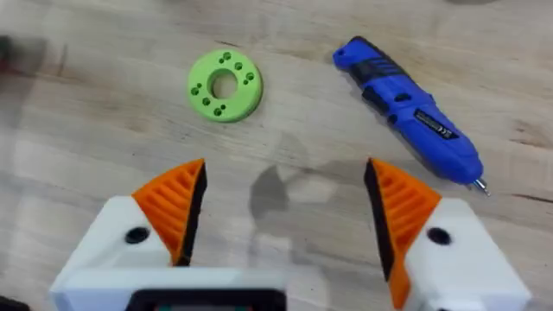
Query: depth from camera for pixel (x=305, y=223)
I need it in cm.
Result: 37.6
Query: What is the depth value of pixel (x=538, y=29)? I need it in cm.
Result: 37.4
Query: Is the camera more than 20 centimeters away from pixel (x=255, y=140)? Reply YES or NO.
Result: YES
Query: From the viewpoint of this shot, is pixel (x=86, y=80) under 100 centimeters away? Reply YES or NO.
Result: YES
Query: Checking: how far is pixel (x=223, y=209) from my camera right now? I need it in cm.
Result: 38.6
